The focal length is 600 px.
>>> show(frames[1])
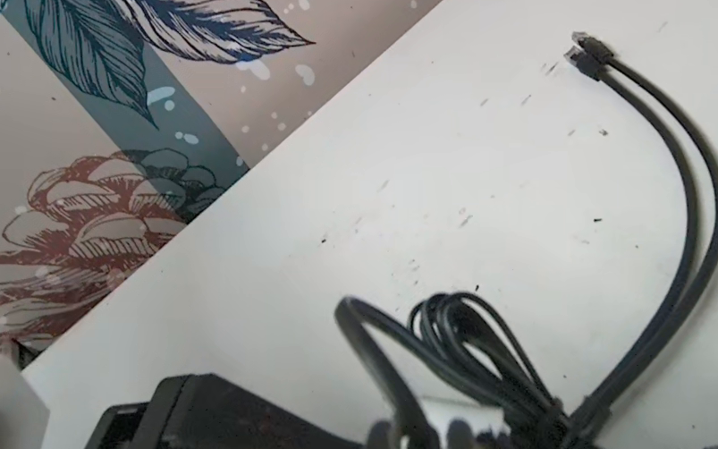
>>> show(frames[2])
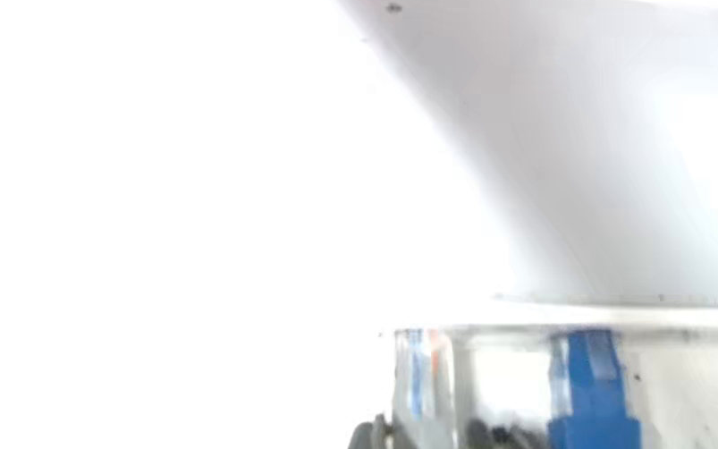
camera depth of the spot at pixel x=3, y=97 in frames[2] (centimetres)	13.3
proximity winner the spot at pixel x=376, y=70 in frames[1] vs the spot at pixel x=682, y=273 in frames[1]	spot at pixel x=682, y=273 in frames[1]
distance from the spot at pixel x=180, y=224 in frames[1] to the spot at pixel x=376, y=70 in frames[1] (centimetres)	26.6
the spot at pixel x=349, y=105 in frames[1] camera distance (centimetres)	61.5
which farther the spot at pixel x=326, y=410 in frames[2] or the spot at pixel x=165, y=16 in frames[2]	spot at pixel x=165, y=16 in frames[2]
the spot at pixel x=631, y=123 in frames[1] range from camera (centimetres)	38.3
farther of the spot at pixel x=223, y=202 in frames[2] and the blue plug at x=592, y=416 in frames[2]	spot at pixel x=223, y=202 in frames[2]
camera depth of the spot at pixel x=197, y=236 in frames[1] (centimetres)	60.2
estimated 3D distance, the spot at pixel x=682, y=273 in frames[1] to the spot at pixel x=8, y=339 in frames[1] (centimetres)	62.3
